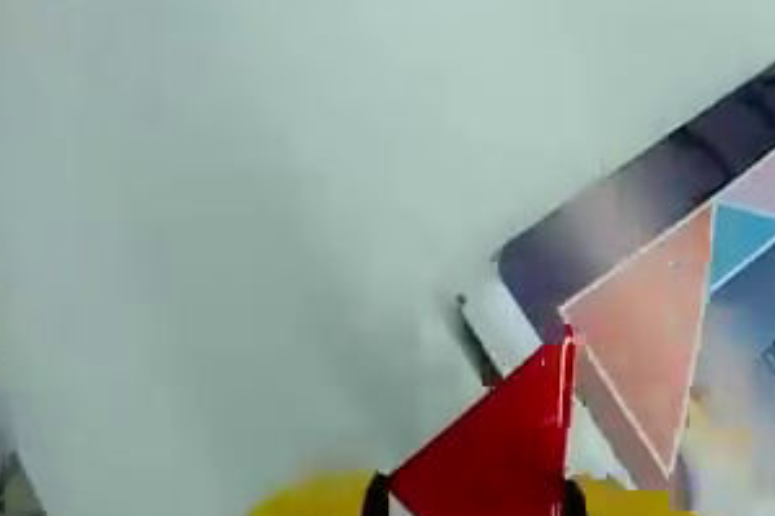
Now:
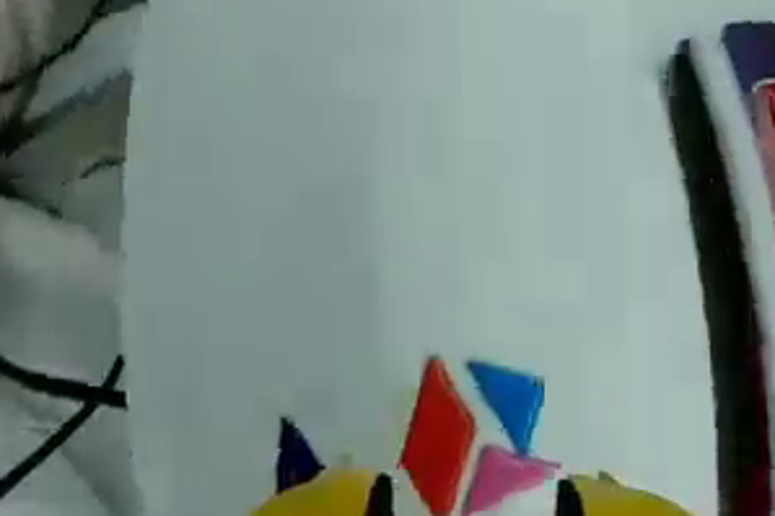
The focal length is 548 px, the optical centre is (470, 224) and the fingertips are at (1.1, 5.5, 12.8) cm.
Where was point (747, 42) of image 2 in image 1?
[535, 254]
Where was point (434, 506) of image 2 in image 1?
out of view
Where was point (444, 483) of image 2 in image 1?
out of view
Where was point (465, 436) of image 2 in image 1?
out of view
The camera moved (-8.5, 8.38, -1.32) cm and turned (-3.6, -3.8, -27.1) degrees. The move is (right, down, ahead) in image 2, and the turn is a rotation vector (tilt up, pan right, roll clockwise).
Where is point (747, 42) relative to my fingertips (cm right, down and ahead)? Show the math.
In image 1: (535, 254)
Lens distortion: too large to triangulate
Depth by eye ≈ 18.6 cm
Right of the camera ≈ 10.8 cm
Down from the camera ≈ -7.1 cm
Offset = (right, down, depth) - fingertips = (10.8, -7.1, 18.6) - (1.1, 5.5, 12.8) = (9.7, -12.6, 5.8) cm
Is that point where the fingertips would close? no
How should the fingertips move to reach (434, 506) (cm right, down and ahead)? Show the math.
In image 1: out of view, so can't triangulate
Depth by eye ≈ 17.9 cm
Right of the camera ≈ -1.3 cm
Down from the camera ≈ 10.2 cm
Offset = (right, down, depth) - fingertips = (-1.3, 10.2, 17.9) - (1.1, 5.5, 12.8) = (-2.4, 4.7, 5.1) cm
Is that point where the fingertips would close? no
